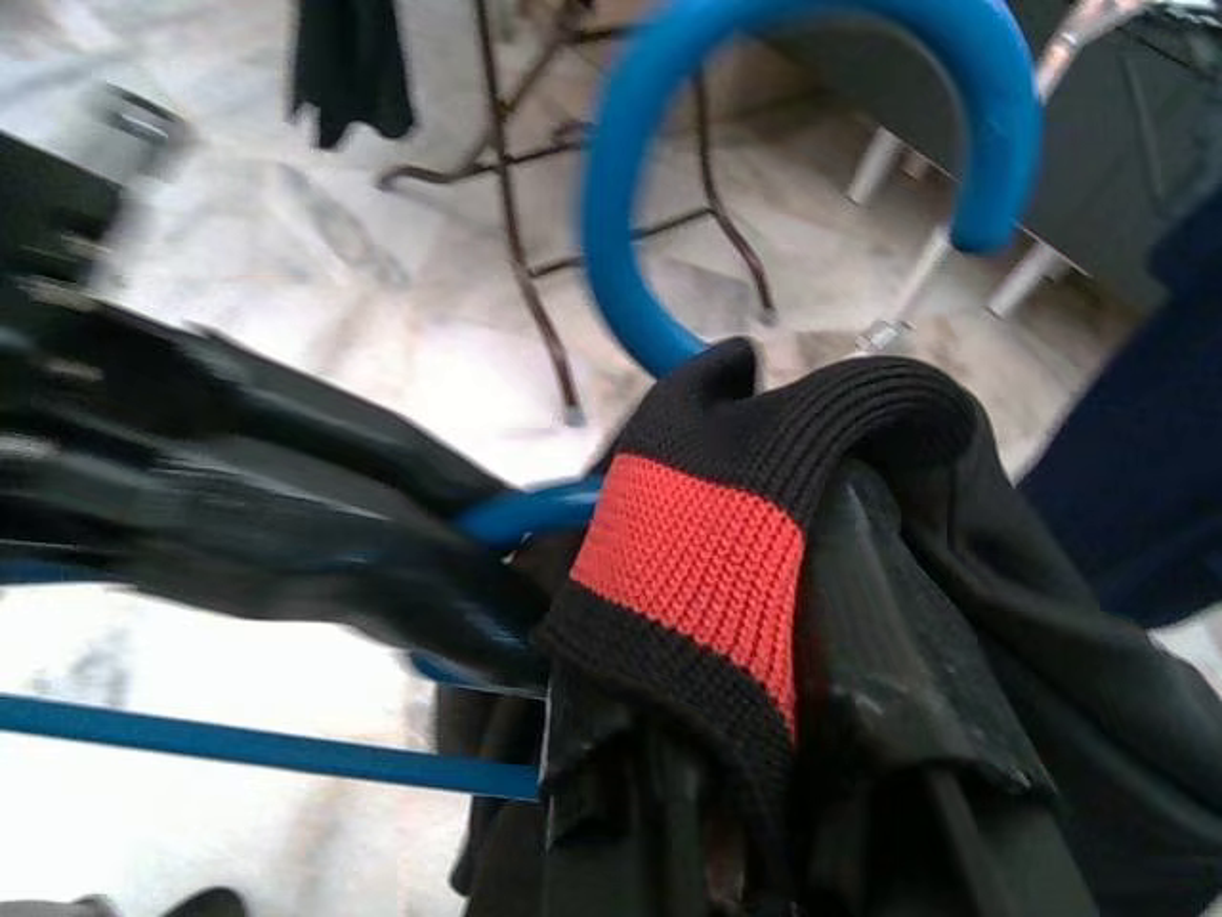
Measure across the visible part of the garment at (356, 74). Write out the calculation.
Real size ≈ 11.1 cm
Edges: (293, 74), (405, 74)
Size in pixels = 405 − 293 = 112 px
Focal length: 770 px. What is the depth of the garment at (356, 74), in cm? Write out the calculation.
Depth = focal length × real size ÷ size in pixels = 770 × 11.1 ÷ 112 = 76.3 cm
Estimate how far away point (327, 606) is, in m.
0.113
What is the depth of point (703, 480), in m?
0.065
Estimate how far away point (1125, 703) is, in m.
0.101
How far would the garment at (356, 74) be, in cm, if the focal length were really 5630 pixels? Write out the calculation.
Depth = focal length × real size ÷ size in pixels = 5630 × 11.1 ÷ 112 = 558.0 cm
